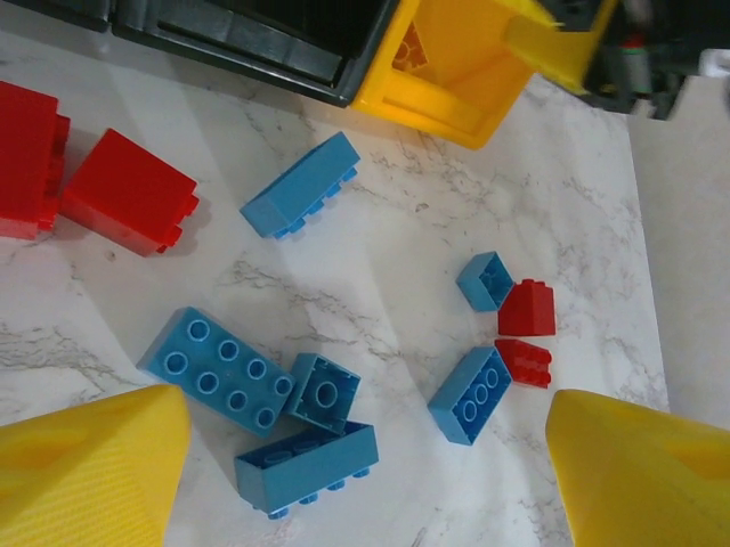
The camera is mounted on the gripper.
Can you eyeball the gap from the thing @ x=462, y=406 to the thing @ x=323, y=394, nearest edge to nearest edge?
Around 3 inches

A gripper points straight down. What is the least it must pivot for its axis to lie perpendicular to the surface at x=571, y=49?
Around 75°

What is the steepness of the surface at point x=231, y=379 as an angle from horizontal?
Around 4°

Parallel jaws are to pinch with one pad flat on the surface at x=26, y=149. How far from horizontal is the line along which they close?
Around 88°

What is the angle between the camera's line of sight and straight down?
Around 39°

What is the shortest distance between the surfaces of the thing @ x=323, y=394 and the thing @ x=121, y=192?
Around 3 inches

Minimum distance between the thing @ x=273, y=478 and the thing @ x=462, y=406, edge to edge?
Around 3 inches

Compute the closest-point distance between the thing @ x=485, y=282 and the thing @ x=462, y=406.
Around 1 inch

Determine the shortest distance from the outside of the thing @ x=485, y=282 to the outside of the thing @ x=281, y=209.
Around 5 inches

